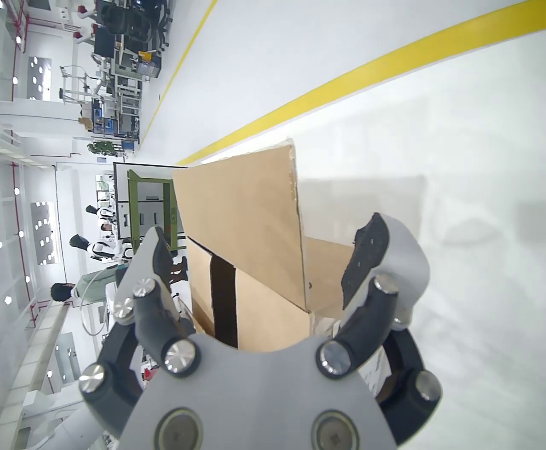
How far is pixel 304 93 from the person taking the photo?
1.166m

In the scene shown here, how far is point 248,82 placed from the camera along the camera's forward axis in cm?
159.3

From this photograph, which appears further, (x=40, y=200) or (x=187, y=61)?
(x=40, y=200)

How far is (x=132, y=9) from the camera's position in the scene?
112.16 inches

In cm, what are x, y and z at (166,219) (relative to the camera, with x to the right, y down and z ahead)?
(-93.1, 1.7, 193.6)

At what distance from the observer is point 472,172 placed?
0.175 meters

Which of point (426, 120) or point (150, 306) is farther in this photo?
point (426, 120)

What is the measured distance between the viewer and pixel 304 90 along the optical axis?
3.800 feet

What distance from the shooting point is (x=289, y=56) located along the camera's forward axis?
4.060ft

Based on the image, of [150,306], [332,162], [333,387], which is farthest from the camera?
[332,162]

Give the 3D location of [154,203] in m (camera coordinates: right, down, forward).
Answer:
(-1.050, -0.129, 1.927)

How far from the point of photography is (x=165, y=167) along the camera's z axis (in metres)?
1.905

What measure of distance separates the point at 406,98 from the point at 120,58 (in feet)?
16.770

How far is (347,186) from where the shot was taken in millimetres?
286

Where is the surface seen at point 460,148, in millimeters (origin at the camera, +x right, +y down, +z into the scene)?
(191, -67, 181)

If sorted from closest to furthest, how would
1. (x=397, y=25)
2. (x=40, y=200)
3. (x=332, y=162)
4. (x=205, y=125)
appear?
(x=332, y=162) < (x=397, y=25) < (x=205, y=125) < (x=40, y=200)

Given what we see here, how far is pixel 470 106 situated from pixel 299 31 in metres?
1.419

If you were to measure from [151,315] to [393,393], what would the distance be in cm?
8.6

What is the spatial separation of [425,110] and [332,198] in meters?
0.153

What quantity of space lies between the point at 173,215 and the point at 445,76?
1.994 m

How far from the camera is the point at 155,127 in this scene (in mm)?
4123

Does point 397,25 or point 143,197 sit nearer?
point 397,25

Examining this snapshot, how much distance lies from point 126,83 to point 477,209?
20.264ft
